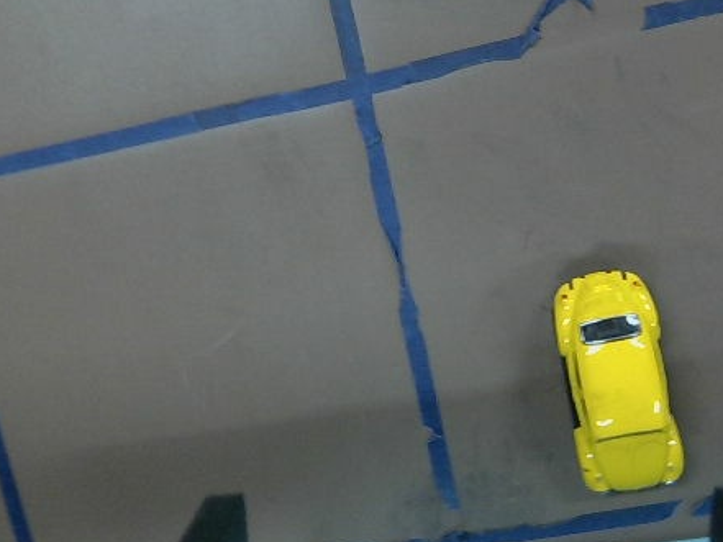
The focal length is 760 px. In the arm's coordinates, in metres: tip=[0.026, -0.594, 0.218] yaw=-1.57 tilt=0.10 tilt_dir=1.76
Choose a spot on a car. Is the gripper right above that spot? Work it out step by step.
Car: pixel (628, 439)
Where the gripper would land: (488, 305)
Error right in the image: about 0.063 m
Error up in the image: about -0.053 m
Image right, in the arm's axes = (cos(yaw), sin(yaw)) = (cos(-1.57), sin(-1.57)) = (0.001, -1.000)
Image up, in the arm's axes = (-sin(yaw), cos(yaw)) = (1.000, 0.001)
Move = error right * image right + error up * image up = 0.063 * (0.001, -1.000) + (-0.053) * (1.000, 0.001) = (-0.053, -0.063) m
Goal = tip + move = (0.026, -0.594) + (-0.053, -0.063) = (-0.027, -0.657) m
Distance to move = sqrt((-0.053)^2 + (-0.063)^2) = 0.082 m
Lined up (within 0.02 m)? 0.082 >= 0.02, so no
